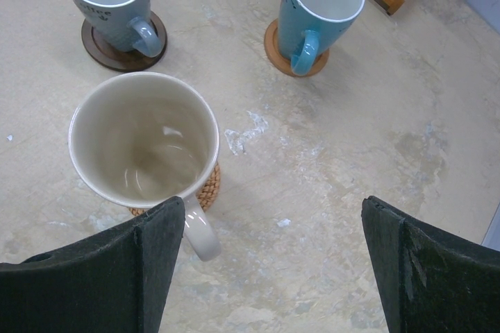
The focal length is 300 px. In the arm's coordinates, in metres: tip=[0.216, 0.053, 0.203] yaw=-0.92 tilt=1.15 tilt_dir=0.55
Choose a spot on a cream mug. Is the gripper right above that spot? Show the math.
Cream mug: at (144, 132)
Spot straight below the gripper: (236, 226)
Gap right in the picture ~ -0.090 m
Gap up in the picture ~ 0.076 m
Picture right, in the arm's axes = (cos(yaw), sin(yaw)) = (cos(-0.92), sin(-0.92)) = (0.606, -0.796)
Picture up, in the arm's axes = (-sin(yaw), cos(yaw)) = (0.796, 0.606)
Move = gap right * picture right + gap up * picture up = -0.090 * (0.606, -0.796) + 0.076 * (0.796, 0.606) = (0.006, 0.118) m
New position = tip + move = (0.216, 0.053) + (0.006, 0.118) = (0.222, 0.171) m
Length of the move = sqrt(0.006**2 + 0.118**2) = 0.118 m
Lined up (within 0.02 m)? 0.118 >= 0.02, so no
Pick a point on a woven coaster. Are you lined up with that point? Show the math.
Woven coaster: at (208, 195)
Spot straight below the gripper: (236, 226)
Gap right in the picture ~ -0.032 m
Gap up in the picture ~ 0.032 m
Picture right, in the arm's axes = (cos(yaw), sin(yaw)) = (cos(-0.92), sin(-0.92)) = (0.606, -0.796)
Picture up, in the arm's axes = (-sin(yaw), cos(yaw)) = (0.796, 0.606)
Move = gap right * picture right + gap up * picture up = -0.032 * (0.606, -0.796) + 0.032 * (0.796, 0.606) = (0.006, 0.045) m
New position = tip + move = (0.216, 0.053) + (0.006, 0.045) = (0.222, 0.098) m
Length of the move = sqrt(0.006**2 + 0.045**2) = 0.045 m
Lined up (within 0.02 m)? 0.045 >= 0.02, so no
